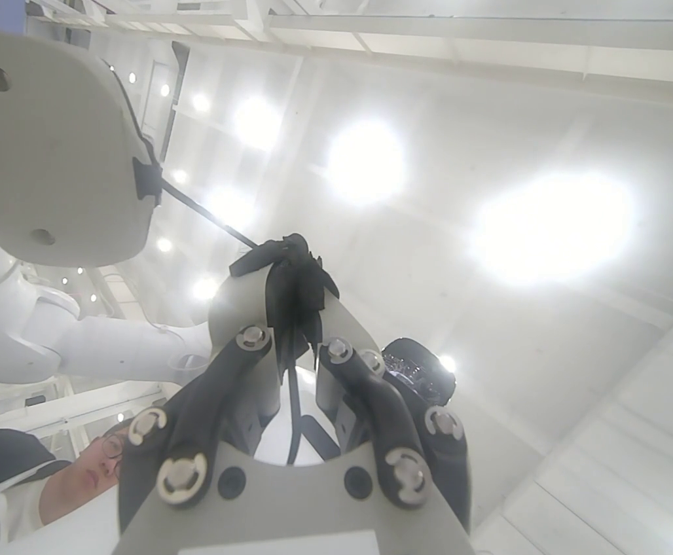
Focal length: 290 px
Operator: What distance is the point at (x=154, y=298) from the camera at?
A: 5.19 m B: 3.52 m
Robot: A: 5.19 m
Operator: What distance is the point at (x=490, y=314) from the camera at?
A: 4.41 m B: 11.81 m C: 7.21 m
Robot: A: 4.41 m
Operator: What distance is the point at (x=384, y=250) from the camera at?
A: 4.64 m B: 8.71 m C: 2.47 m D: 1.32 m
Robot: A: 4.64 m
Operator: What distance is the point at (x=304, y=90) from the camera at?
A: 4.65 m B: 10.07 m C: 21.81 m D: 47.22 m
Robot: A: 4.65 m
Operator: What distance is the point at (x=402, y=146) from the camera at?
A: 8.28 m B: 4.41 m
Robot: B: 4.41 m
